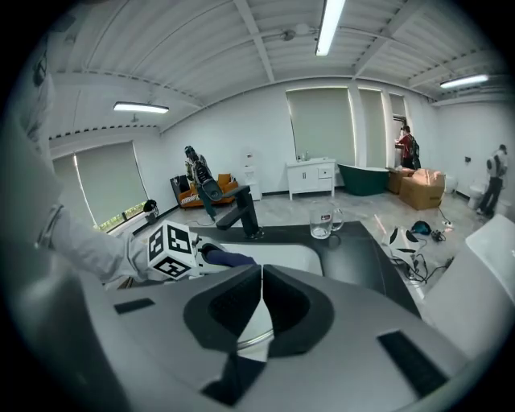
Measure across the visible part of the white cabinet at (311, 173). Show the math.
Actual size ≈ 63.3 cm
Endpoints: (310, 160), (313, 192)
Size in the image = √((313 - 310)² + (192 - 160)²) = 32 px
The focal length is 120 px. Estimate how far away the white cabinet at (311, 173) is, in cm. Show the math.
Depth = focal length × actual size / size in the image = 120 × 63.3 / 32 = 237.4 cm
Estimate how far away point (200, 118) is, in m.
2.57
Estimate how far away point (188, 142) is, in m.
2.87
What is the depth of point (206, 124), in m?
2.61
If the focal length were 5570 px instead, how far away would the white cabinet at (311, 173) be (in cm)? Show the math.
Depth = focal length × actual size / size in the image = 5570 × 63.3 / 32 = 11018.2 cm
